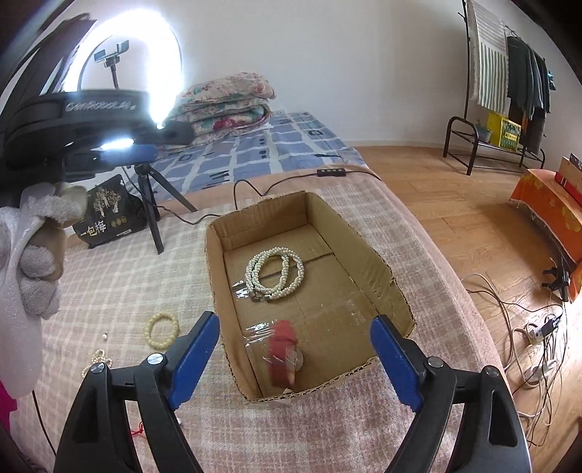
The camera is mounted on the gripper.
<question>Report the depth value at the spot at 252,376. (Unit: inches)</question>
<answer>7.9 inches</answer>
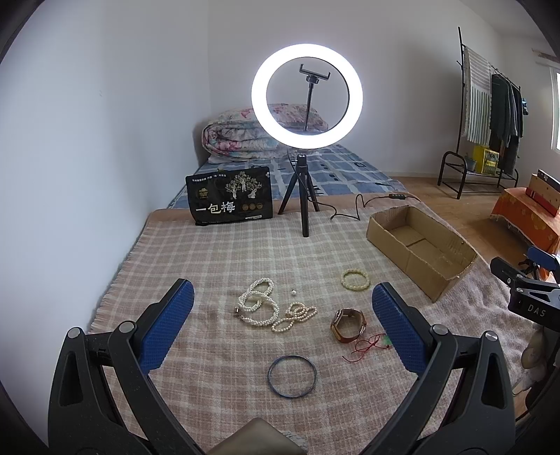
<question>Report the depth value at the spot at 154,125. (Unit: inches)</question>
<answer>24.7 inches</answer>
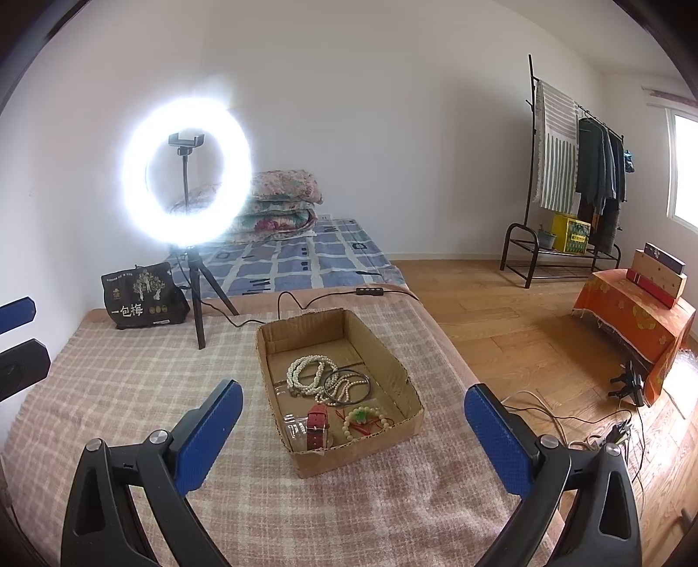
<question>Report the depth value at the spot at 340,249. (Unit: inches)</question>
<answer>43.0 inches</answer>
